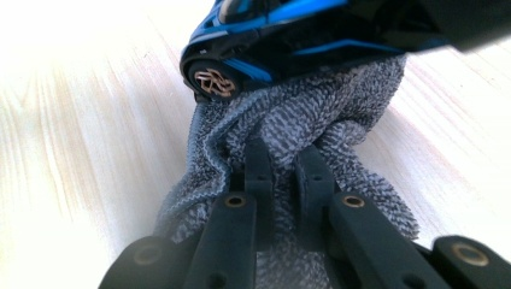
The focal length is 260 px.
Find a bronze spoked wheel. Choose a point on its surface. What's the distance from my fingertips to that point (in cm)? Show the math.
Where the fingertips would meet: at (275, 159), depth ≈ 11.2 cm
Bronze spoked wheel: at (213, 77), depth ≈ 10.4 cm
Forward = object depth − fingertip depth = 10.4 − 11.2 = -0.8 cm
Right of the fingertips ≈ -2.5 cm
Down from the fingertips ≈ -3.3 cm
Straight-line distance = √(forward² + right² + down²) = √((-0.8)² + (-2.5)² + (-3.3)²) = 4.2 cm
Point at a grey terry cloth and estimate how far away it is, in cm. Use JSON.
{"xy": [322, 110], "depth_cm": 9.3}
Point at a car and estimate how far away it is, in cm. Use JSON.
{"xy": [265, 42], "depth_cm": 8.3}
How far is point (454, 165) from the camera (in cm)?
14.0
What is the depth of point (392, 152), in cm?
14.8
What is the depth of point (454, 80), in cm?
16.0
